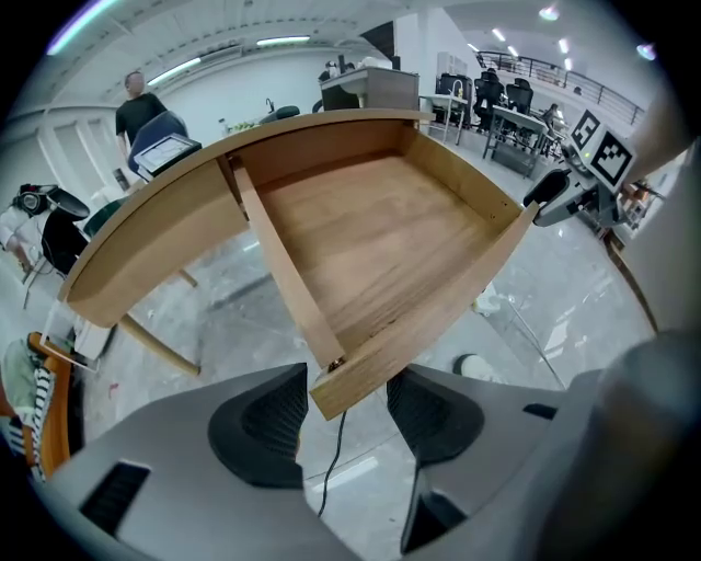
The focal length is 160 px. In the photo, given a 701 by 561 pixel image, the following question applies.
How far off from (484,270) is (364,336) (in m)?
0.108

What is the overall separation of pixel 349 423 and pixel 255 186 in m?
0.522

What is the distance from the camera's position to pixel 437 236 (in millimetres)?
207

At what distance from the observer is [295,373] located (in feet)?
0.238

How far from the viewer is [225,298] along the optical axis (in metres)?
0.535

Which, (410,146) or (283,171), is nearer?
(283,171)

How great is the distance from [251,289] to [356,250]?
1.707ft

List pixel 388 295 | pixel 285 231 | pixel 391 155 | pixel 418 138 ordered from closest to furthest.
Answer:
pixel 388 295, pixel 285 231, pixel 418 138, pixel 391 155

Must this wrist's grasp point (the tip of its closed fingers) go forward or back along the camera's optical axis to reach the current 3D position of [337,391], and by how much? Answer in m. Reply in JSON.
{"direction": "back", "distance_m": 0.040}

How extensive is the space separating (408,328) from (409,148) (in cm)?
37.5

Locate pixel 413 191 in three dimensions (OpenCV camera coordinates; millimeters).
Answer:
(108, -153, 247)

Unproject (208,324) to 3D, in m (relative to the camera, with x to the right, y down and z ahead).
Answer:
(-0.503, 0.155, 0.475)

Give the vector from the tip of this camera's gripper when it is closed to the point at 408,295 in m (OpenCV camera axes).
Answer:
(0.054, -0.039, 0.058)

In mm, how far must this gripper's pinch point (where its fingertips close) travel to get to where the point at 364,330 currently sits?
26

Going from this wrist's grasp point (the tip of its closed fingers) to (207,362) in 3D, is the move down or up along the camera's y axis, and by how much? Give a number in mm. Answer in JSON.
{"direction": "down", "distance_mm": 205}

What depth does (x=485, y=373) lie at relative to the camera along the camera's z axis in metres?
0.295

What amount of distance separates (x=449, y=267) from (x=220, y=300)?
27.86 inches

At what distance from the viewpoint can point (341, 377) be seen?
72 millimetres

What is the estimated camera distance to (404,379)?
0.229 ft

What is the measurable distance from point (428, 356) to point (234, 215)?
51.6 cm

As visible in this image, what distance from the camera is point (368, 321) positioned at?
13.9 cm

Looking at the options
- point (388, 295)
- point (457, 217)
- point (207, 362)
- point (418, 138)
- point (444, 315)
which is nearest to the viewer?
point (444, 315)

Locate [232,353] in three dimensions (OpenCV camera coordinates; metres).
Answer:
(-0.355, 0.220, 0.419)

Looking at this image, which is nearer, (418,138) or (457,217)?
(457,217)

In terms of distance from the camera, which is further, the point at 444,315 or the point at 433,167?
the point at 433,167

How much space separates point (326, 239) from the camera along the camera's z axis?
0.632 ft

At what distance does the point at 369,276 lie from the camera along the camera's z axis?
0.176 m
